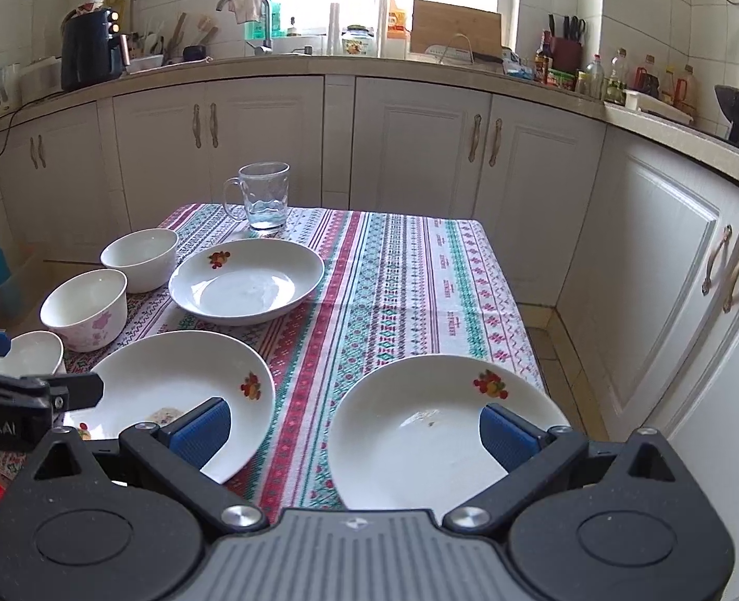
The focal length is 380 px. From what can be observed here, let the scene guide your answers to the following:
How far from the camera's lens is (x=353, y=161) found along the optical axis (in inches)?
42.59

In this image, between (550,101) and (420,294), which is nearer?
(420,294)

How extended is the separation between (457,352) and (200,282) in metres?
0.309

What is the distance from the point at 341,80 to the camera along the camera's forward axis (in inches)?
37.32

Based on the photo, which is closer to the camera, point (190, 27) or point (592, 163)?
point (592, 163)

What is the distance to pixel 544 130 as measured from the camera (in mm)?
959

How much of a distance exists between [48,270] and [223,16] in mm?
1370

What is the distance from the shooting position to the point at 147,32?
1.193 m

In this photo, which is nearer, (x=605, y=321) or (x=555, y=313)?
(x=605, y=321)

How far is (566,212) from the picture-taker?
3.568 feet

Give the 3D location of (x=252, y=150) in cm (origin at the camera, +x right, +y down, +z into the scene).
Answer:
(-34.8, -45.6, 107.8)

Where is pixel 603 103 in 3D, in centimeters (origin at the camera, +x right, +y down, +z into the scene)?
(65.9, -55.8, 84.5)

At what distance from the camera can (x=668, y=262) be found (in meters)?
0.661

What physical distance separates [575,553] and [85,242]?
1.760m

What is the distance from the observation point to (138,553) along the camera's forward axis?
1.56 inches

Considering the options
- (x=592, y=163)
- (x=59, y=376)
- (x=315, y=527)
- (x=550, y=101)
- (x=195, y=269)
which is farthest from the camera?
(x=592, y=163)

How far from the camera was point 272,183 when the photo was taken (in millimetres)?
541

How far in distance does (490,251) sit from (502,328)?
0.634 ft

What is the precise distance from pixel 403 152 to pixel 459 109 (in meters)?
0.206

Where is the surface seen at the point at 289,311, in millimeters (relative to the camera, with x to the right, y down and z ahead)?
(-87, 12, 419)

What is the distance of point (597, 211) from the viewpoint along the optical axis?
1.013 m

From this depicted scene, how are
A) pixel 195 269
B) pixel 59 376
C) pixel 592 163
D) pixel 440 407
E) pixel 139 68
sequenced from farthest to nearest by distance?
pixel 139 68
pixel 592 163
pixel 195 269
pixel 440 407
pixel 59 376

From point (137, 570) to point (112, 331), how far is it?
0.384 metres
